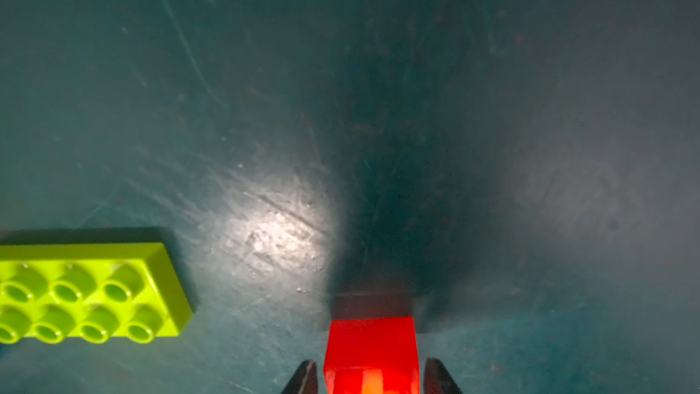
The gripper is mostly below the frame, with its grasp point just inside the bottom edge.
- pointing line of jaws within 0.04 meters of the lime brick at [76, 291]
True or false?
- False.
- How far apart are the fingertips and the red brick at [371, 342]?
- Roughly 0.013 meters.
